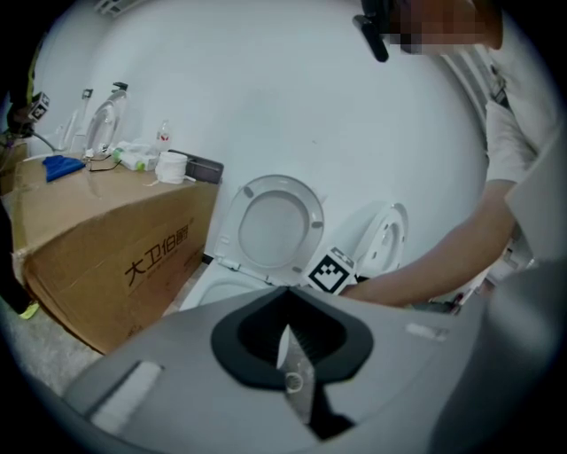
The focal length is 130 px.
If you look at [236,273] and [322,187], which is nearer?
[236,273]

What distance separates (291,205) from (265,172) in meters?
0.35

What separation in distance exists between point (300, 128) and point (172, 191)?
67.8 centimetres

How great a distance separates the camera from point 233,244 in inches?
19.50

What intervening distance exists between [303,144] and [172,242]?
0.80 meters

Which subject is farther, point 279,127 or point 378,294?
point 279,127

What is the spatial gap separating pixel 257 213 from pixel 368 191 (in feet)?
2.33

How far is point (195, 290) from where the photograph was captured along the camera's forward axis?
1.232 feet

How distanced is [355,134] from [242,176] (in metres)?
0.71

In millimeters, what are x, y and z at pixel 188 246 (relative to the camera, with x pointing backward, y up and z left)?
(-615, -118, 517)

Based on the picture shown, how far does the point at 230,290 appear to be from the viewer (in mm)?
529

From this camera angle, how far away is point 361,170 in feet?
2.36

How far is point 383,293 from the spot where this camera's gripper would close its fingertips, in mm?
191

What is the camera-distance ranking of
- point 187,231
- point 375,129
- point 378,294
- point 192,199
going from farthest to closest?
1. point 375,129
2. point 187,231
3. point 192,199
4. point 378,294

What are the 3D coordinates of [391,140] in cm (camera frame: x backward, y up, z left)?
(-64.7, 53.9, -68.2)

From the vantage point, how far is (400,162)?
69.4 cm

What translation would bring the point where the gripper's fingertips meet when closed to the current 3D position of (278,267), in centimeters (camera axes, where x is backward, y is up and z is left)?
(-41.4, -12.3, 3.6)

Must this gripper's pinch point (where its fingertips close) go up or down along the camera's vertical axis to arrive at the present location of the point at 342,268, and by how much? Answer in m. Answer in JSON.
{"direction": "down", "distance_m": 0.022}

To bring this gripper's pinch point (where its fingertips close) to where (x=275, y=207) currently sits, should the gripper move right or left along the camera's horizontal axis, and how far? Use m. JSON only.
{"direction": "left", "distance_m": 0.046}

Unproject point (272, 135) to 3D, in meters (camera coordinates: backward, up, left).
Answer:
(-0.647, 0.482, 0.071)

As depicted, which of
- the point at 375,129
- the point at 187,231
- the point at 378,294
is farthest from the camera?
the point at 375,129

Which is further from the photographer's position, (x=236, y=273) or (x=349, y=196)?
(x=349, y=196)

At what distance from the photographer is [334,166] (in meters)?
0.71

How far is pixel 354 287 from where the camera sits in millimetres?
218

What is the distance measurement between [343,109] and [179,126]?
0.99 meters

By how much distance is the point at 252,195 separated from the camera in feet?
1.49

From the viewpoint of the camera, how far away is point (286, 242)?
20.12 inches
